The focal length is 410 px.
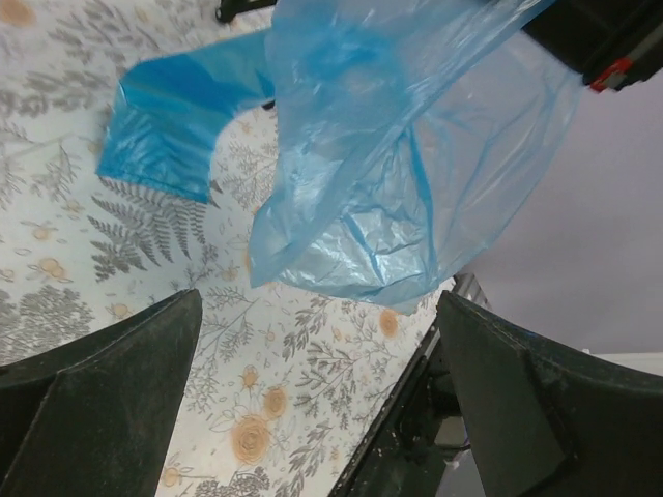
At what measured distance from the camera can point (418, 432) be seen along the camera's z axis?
0.538 meters

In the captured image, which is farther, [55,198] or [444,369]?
[444,369]

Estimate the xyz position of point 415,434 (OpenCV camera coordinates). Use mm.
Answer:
(122, 241, 534)

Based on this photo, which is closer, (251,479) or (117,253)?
(117,253)

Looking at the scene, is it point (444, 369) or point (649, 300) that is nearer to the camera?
point (444, 369)

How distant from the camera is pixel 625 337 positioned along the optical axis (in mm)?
704

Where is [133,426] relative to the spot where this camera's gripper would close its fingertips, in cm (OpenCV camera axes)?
(-4.5, 2.4, -5.2)

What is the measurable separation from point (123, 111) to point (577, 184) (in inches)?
24.98

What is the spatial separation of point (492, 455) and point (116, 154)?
1.183 ft

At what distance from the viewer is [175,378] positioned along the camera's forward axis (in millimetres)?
125

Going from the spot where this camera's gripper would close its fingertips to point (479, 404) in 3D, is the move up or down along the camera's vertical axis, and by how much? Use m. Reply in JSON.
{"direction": "down", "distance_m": 0.024}

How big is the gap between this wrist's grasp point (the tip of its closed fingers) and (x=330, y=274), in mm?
94

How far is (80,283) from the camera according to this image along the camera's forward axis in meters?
0.305

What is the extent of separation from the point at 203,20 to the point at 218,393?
1.373 ft

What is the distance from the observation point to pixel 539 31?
219 mm

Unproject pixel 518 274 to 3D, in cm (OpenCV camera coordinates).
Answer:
(36.2, 4.2, 74.9)

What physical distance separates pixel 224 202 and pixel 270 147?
0.113 m

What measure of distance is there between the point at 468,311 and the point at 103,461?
10.1 cm

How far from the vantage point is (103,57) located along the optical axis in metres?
0.370

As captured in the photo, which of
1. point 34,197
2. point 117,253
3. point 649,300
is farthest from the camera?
point 649,300

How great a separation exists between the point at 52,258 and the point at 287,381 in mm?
239

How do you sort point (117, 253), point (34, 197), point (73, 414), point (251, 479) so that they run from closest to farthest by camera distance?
point (73, 414), point (34, 197), point (117, 253), point (251, 479)

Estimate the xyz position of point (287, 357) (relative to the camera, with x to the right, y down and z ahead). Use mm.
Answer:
(-37, 110, 424)

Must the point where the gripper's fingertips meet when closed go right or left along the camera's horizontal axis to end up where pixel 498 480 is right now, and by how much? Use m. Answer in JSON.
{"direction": "right", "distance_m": 0.045}

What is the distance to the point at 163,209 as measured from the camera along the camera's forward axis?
371 mm

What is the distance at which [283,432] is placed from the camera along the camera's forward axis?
0.395 metres

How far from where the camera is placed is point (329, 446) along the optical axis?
1.412 feet
